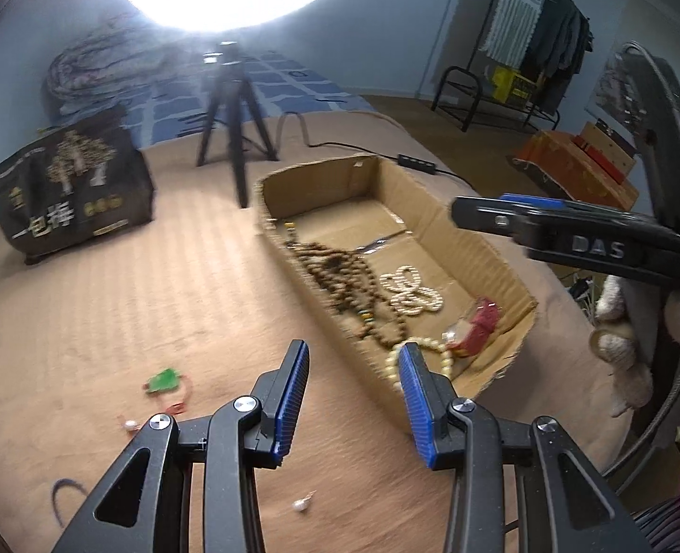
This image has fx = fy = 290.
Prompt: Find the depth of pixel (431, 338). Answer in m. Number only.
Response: 0.25

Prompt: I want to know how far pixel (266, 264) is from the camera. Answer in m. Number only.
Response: 0.28

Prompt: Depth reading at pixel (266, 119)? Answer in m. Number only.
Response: 0.49

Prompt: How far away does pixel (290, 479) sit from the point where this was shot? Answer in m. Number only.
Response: 0.17

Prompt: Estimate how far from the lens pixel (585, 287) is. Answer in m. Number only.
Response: 0.73

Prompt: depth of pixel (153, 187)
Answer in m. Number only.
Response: 0.32

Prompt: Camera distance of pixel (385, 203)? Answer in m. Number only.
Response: 0.35

